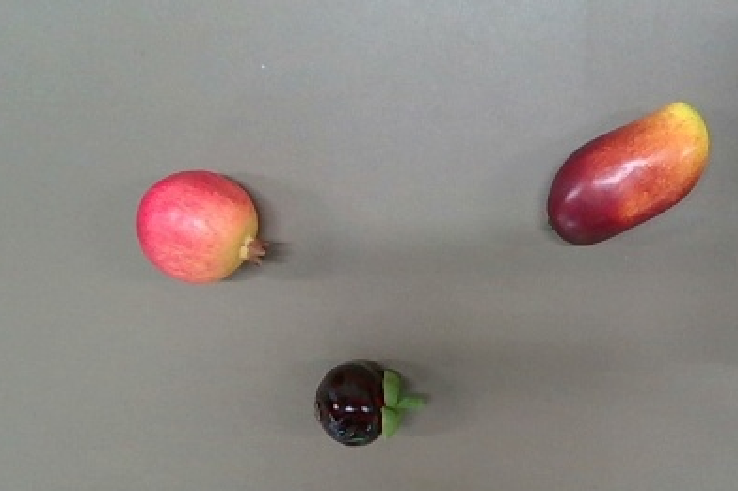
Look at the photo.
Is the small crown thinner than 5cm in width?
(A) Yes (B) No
B
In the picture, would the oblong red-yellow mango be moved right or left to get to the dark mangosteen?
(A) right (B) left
B
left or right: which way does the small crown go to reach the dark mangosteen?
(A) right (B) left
A
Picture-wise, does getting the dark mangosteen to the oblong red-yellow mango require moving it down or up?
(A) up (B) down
A
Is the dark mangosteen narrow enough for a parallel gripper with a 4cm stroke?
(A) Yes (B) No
B
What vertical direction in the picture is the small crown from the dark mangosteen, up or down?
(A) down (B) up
B
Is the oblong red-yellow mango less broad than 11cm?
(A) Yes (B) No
A
